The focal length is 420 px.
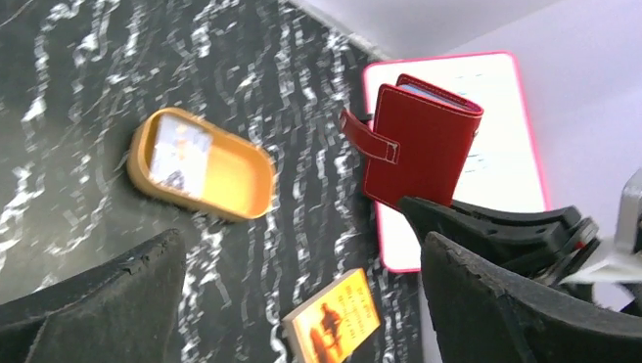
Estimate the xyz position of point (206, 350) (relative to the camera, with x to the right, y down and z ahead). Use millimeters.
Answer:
(-139, 206, 505)

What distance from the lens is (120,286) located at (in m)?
0.10

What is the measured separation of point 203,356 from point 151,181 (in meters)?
0.22

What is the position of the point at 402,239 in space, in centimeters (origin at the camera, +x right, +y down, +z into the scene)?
(14.6, 10.4, 76.3)

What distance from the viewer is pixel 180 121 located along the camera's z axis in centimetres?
51.4

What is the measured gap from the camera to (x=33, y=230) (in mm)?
402

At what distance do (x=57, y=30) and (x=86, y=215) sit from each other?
211 mm

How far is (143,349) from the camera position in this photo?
4.38 inches

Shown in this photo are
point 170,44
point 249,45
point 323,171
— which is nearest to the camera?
point 170,44

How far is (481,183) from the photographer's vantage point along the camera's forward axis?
78.1cm

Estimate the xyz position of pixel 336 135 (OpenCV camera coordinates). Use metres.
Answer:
(0.028, -0.085, 0.788)

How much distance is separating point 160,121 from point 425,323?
2.131 ft

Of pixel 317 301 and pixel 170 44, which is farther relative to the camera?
pixel 317 301

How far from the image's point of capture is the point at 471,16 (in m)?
0.88

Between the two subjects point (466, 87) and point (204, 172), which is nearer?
point (204, 172)

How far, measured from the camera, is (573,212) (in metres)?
0.28

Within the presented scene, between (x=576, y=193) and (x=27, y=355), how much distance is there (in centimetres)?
83.1

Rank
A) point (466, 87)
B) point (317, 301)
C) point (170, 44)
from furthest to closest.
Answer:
point (466, 87) → point (317, 301) → point (170, 44)

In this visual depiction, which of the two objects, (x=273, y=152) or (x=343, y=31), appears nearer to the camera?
(x=273, y=152)

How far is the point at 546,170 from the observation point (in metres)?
0.78

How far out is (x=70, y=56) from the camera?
46.8 centimetres

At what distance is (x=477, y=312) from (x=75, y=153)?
46.3cm
